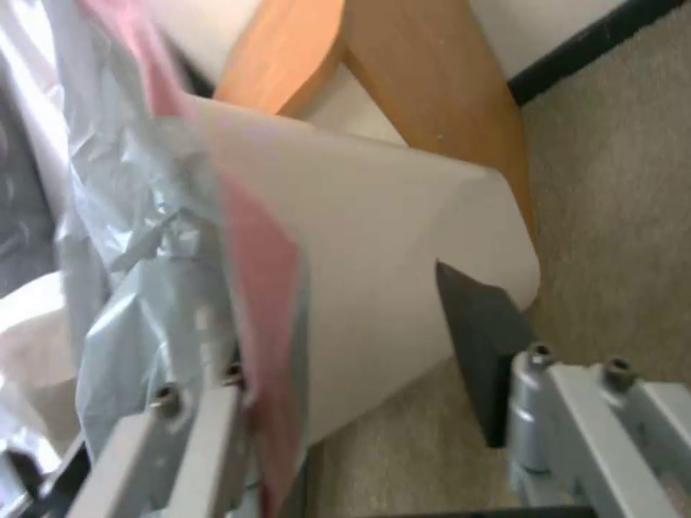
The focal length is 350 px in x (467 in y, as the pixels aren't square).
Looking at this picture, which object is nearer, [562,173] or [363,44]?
[363,44]

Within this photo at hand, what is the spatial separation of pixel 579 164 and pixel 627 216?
0.333 ft

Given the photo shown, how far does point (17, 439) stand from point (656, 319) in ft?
2.42

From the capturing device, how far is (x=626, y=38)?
0.56 m

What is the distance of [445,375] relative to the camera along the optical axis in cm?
61.5

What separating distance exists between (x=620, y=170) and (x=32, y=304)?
802mm

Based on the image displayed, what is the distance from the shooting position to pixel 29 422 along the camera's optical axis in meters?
0.34

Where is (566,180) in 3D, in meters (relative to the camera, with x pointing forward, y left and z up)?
(0.570, -0.364, 0.099)

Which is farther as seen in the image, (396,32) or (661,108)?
(661,108)

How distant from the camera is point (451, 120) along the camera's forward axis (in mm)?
430

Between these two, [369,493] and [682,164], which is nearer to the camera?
[682,164]

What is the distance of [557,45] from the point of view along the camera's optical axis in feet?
1.97

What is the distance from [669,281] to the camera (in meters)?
0.43

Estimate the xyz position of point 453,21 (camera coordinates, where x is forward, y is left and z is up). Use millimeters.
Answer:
(514, -161, 265)

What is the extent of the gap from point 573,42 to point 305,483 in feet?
2.69

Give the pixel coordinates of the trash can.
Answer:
[374,238]

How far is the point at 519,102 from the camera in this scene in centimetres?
67.4

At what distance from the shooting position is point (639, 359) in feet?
1.43
